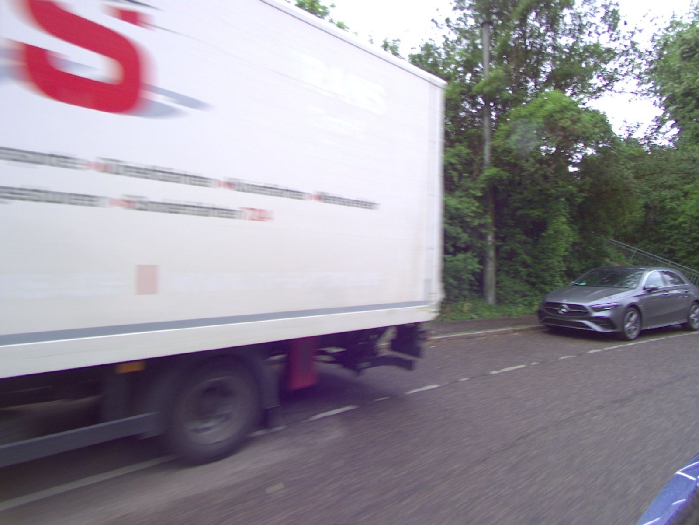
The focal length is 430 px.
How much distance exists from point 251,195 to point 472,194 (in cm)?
1024

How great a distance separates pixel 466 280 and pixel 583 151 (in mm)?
4623

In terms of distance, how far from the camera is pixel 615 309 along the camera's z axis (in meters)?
8.42

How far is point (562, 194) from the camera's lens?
12.5m

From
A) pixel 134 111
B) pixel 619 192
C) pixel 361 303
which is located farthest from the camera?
pixel 619 192

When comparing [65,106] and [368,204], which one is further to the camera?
[368,204]

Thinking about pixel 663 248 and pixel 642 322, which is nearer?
pixel 642 322

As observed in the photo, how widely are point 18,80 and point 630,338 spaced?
9.93 m

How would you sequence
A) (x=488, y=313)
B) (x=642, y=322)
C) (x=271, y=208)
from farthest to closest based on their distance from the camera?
(x=488, y=313) → (x=642, y=322) → (x=271, y=208)

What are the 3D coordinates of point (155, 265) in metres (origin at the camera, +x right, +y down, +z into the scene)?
(-1.21, 0.02, 2.68)

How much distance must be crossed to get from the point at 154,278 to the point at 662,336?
987 centimetres

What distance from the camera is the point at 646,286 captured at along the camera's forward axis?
9093 mm

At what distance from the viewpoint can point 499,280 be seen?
44.1ft

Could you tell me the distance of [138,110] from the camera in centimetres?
259

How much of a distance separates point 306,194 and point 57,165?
1.62 metres

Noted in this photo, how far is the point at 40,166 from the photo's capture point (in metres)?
2.26

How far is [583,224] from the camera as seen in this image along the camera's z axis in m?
14.5

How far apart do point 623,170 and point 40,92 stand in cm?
1431

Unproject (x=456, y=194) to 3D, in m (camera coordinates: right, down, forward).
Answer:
(3.00, -1.83, 12.17)

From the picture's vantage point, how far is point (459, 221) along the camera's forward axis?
11.8 m

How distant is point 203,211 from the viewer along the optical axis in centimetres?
285

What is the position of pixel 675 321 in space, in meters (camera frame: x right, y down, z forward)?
(6.99, 1.21, 9.45)

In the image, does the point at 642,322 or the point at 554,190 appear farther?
the point at 554,190
